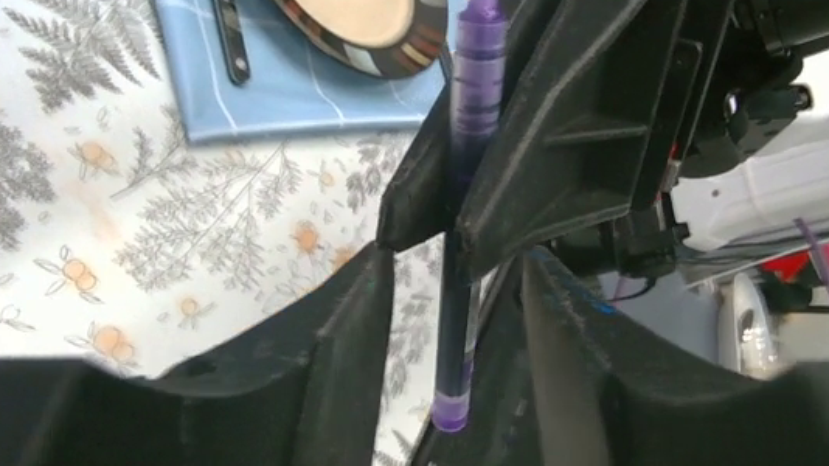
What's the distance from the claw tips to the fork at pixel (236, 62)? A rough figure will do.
About 11 inches
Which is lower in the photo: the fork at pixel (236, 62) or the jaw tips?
The jaw tips
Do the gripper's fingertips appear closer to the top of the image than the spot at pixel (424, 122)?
No
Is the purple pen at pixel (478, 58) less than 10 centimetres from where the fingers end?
Yes
